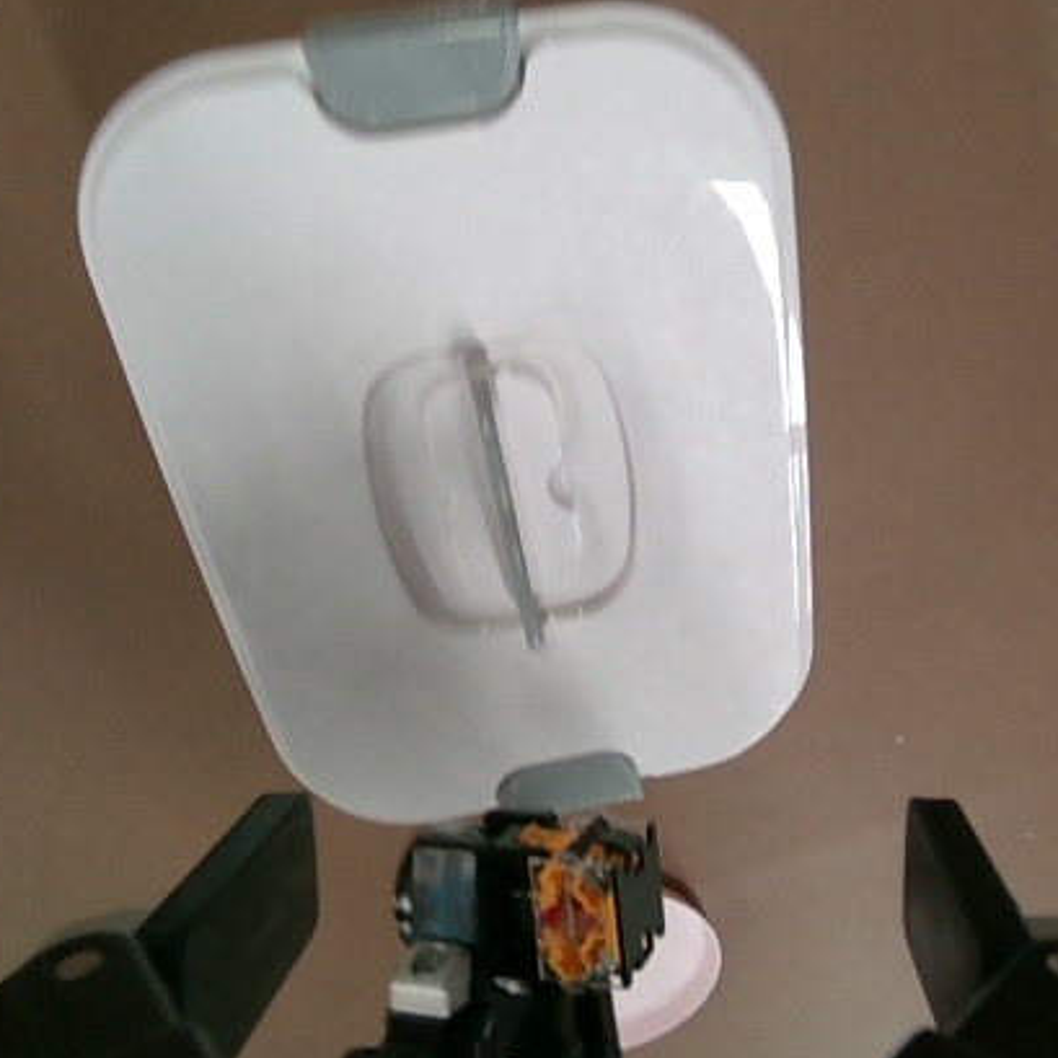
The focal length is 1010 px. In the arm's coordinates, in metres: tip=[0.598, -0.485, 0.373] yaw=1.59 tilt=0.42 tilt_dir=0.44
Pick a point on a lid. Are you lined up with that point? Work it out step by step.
Lid: pixel (461, 345)
Spot straight below the gripper: (528, 366)
Offset right in the picture ≈ -0.023 m
Offset up in the picture ≈ 0.009 m
Picture right, in the arm's axes = (cos(yaw), sin(yaw)) = (cos(1.59), sin(1.59)) = (-0.019, 1.000)
Picture up, in the arm's axes = (-sin(yaw), cos(yaw)) = (-1.000, -0.019)
Move = offset right * picture right + offset up * picture up = -0.023 * (-0.019, 1.000) + 0.009 * (-1.000, -0.019) = (-0.009, -0.023) m
Target = tip + move = (0.598, -0.485) + (-0.009, -0.023) = (0.589, -0.508) m
Distance to move = sqrt((-0.009)^2 + (-0.023)^2) = 0.025 m
Lined up (within 0.02 m)? 0.025 >= 0.02, so no
